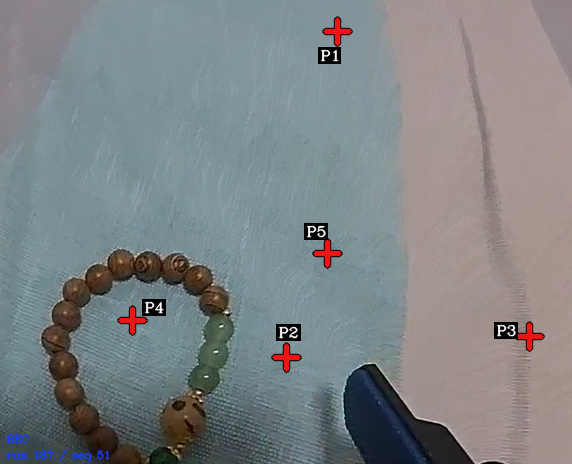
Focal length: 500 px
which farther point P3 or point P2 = Point P3.
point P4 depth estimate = 5.4 inches.
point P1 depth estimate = 9.5 inches.
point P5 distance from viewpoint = 6.5 inches.
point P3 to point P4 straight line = 5.7 inches.
